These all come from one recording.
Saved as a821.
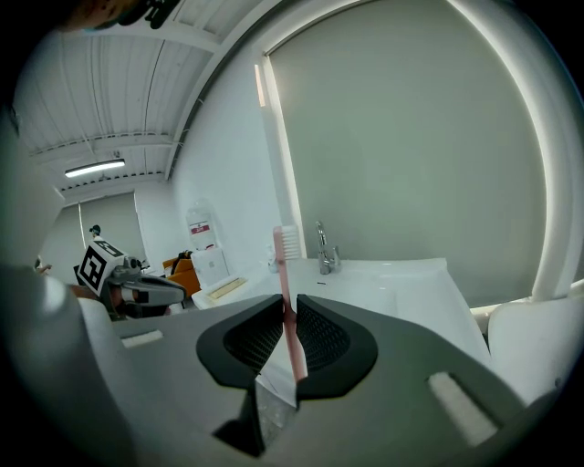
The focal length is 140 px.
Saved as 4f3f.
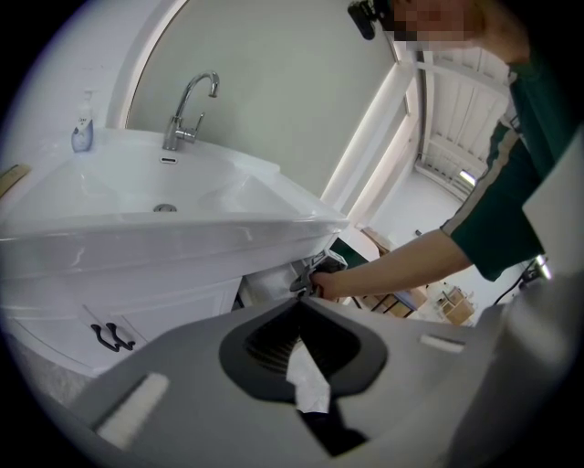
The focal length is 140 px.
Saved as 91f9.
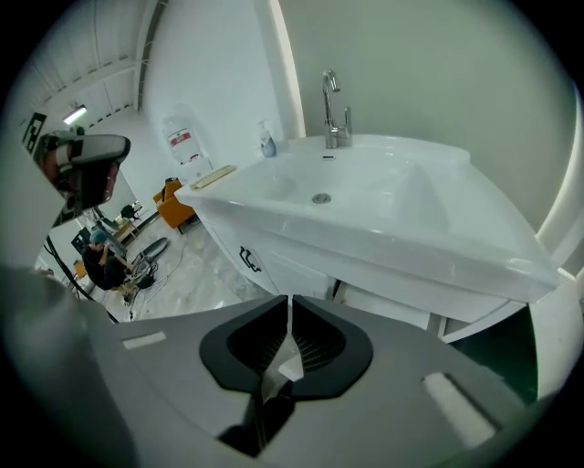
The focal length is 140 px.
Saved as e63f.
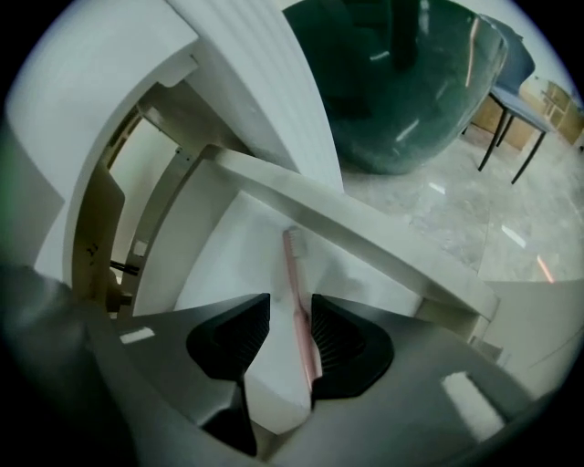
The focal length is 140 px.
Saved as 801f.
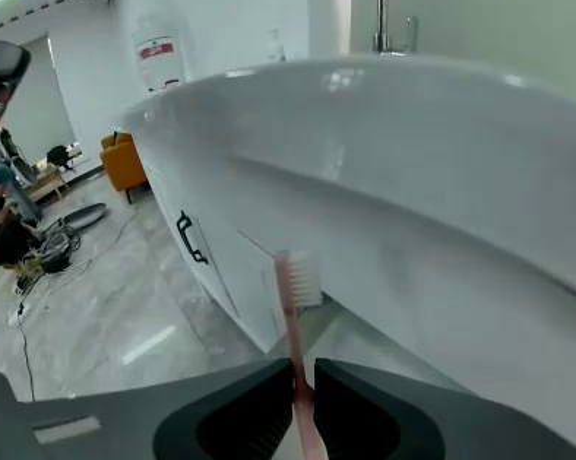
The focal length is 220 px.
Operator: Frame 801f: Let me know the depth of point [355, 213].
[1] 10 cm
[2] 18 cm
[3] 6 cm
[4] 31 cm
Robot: [1] 10 cm
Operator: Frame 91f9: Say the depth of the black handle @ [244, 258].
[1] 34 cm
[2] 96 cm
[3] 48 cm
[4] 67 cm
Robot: [3] 48 cm
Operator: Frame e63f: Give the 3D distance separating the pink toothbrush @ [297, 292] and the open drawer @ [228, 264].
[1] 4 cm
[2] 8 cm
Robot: [2] 8 cm
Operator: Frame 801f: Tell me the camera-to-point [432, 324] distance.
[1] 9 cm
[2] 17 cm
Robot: [1] 9 cm
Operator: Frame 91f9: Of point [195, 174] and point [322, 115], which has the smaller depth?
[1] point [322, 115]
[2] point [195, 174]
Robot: [1] point [322, 115]
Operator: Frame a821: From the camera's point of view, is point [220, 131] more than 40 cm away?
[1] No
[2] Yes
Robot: [2] Yes
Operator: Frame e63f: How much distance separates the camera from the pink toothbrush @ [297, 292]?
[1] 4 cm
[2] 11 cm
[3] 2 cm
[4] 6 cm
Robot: [2] 11 cm
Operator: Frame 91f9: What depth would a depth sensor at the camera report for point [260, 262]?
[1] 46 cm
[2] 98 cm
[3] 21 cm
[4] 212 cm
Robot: [1] 46 cm
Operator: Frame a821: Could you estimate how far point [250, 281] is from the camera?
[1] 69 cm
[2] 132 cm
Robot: [1] 69 cm
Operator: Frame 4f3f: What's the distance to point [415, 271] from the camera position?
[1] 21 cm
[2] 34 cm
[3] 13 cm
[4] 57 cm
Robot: [1] 21 cm
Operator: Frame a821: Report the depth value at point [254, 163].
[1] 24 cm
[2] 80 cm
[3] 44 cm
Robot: [2] 80 cm
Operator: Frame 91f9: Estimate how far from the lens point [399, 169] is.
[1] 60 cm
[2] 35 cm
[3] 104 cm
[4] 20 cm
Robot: [2] 35 cm
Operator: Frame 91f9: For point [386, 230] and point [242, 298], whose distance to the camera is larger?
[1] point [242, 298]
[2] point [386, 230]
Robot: [1] point [242, 298]
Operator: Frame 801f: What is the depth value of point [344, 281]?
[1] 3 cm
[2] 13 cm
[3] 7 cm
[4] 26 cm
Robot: [2] 13 cm
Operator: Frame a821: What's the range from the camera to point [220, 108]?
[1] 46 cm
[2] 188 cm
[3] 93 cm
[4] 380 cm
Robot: [3] 93 cm
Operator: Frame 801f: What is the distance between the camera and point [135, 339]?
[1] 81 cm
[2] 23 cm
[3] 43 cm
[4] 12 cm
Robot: [1] 81 cm
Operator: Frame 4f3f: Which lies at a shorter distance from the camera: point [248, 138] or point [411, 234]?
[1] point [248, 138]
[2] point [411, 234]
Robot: [1] point [248, 138]
